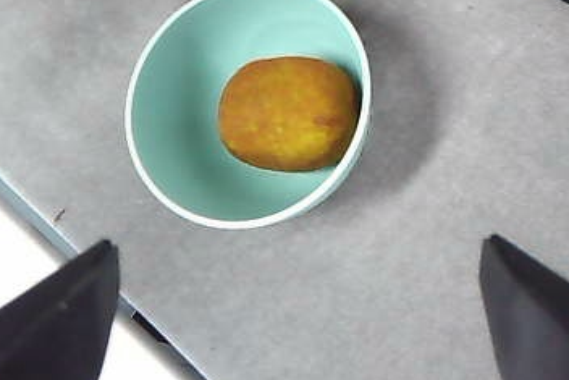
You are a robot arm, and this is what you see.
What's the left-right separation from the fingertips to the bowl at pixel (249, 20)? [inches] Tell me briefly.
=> 1.0 inches left, approximately.
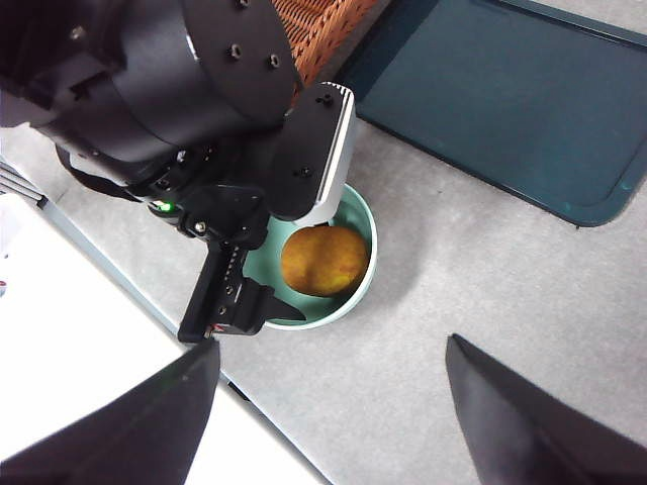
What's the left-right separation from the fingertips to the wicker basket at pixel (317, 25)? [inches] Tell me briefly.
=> 0.5 inches left, approximately.
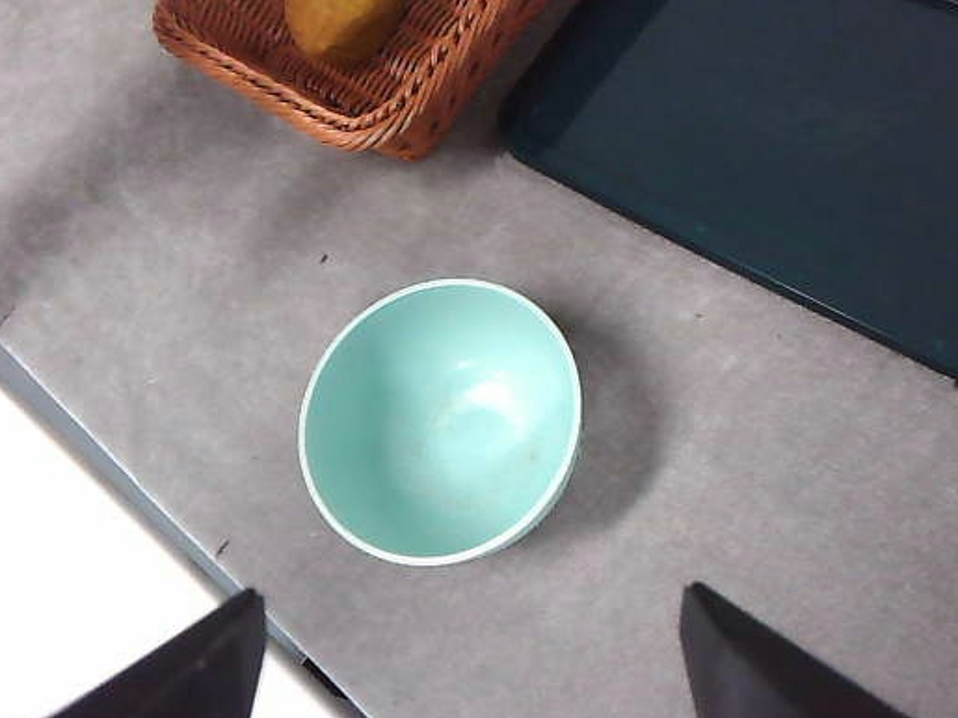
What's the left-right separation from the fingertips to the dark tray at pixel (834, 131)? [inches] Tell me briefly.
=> 6.3 inches right, approximately.
